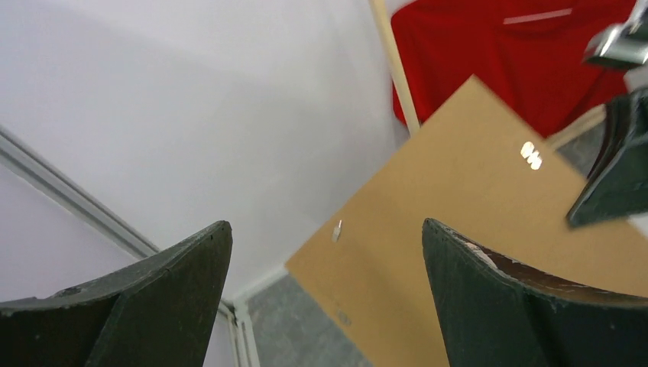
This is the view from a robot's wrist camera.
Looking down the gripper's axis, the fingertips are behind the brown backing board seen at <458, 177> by 13.7 centimeters.
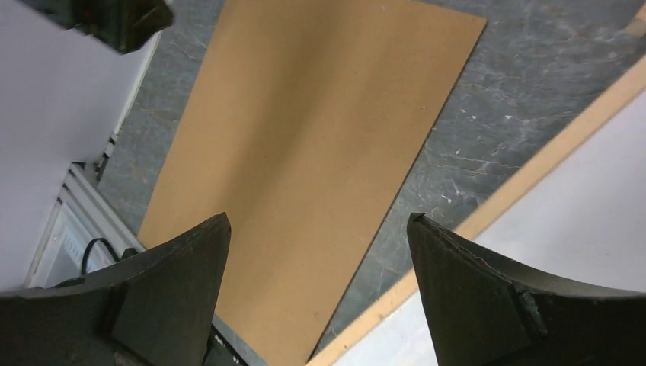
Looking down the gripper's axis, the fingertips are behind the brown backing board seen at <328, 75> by 22.3 centimeters.
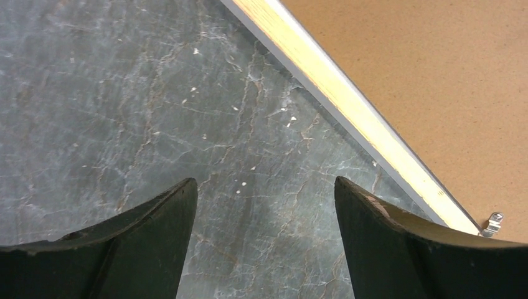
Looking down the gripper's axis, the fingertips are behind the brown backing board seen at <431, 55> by 9.9 centimeters.
